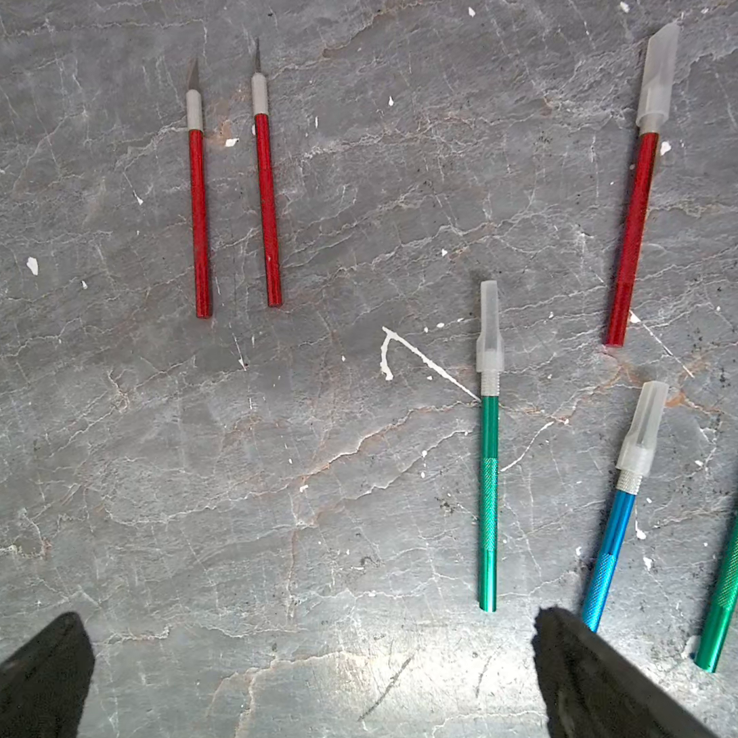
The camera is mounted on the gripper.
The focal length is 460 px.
Depth-wise, along the approach, the red handle at column 633, row 235 lies in front of the fingers by 16 cm.
Centering the claw on the red handle at column 633, row 235 means moving it 15 cm to the right and 5 cm up.
The remaining forward travel before the fingers are even with the translucent protective cap at column 642, row 438 is 11 cm.
Lining my fingers up with the translucent protective cap at column 642, row 438 takes a sideways move of 15 cm to the right.
